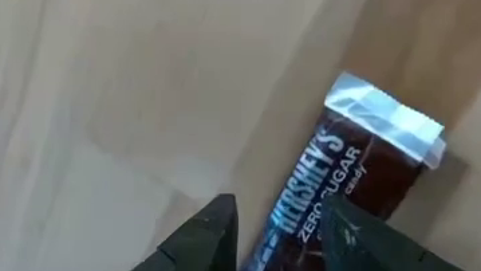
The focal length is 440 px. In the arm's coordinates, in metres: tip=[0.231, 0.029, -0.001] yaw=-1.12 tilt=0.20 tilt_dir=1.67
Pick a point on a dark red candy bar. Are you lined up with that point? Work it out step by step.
Dark red candy bar: at (377, 144)
Going straight down, the gripper lands at: (288, 202)
Offset right in the image ~ 0.021 m
Offset up in the image ~ 0.019 m
Image right, in the arm's axes = (cos(yaw), sin(yaw)) = (cos(-1.12), sin(-1.12)) = (0.436, -0.900)
Image up, in the arm's axes = (-sin(yaw), cos(yaw)) = (0.900, 0.436)
Move = offset right * image right + offset up * image up = 0.021 * (0.436, -0.900) + 0.019 * (0.900, 0.436) = (0.026, -0.011) m
New position = tip + move = (0.231, 0.029) + (0.026, -0.011) = (0.257, 0.018) m
Length of the move = sqrt(0.026**2 + (-0.011)**2) = 0.028 m
Lined up (within 0.02 m)? 0.028 >= 0.02, so no
